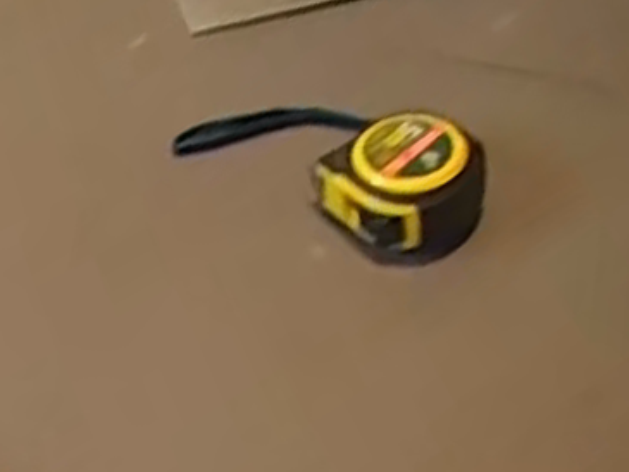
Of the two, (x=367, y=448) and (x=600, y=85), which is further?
(x=600, y=85)

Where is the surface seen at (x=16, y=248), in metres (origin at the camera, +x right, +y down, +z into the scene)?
(-0.139, 0.006, 0.594)

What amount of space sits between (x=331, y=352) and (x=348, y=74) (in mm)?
182

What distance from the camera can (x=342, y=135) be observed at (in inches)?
24.59

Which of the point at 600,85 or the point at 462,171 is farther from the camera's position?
the point at 600,85

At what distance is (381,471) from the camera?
0.535 metres

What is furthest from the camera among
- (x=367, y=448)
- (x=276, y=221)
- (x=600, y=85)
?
(x=600, y=85)

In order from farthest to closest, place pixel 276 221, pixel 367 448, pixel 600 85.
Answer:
pixel 600 85 → pixel 276 221 → pixel 367 448

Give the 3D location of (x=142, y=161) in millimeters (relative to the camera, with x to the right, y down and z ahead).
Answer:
(-83, -36, 621)

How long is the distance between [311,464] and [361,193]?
0.402ft

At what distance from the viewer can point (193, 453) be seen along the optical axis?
1.807 ft

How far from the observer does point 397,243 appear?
582 millimetres

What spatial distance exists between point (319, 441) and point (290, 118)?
172mm

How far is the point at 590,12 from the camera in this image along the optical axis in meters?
0.704

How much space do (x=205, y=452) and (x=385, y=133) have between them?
0.167 meters

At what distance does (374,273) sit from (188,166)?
0.360ft

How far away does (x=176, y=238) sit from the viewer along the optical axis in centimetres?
59.4

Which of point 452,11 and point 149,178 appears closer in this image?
point 149,178

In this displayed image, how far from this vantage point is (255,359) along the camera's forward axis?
22.15 inches

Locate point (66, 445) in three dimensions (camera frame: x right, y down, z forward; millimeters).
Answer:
(-108, 91, 555)

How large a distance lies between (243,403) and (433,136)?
5.73 inches

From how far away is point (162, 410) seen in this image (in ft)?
1.833

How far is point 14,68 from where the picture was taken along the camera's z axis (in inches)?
26.02
